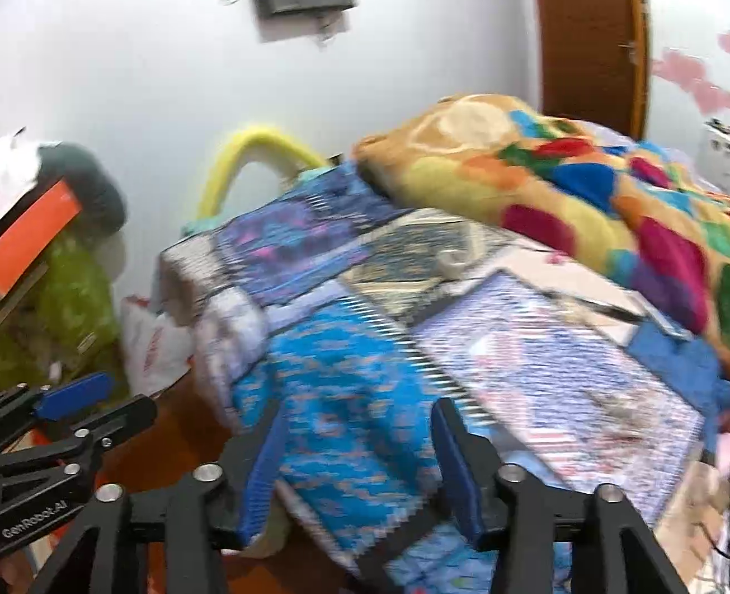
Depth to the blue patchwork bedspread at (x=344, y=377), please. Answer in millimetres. Approximately 348 millimetres.
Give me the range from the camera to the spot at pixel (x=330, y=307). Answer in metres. Approximately 0.427 metres.
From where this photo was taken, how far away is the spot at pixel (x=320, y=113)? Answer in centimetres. Approximately 129.2 centimetres.
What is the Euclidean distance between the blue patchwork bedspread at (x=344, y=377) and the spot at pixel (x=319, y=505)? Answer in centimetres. Approximately 14.6 centimetres.
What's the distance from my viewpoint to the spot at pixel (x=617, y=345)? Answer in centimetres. Approximately 30.7 centimetres.
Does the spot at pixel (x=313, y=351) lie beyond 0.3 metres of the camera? Yep.
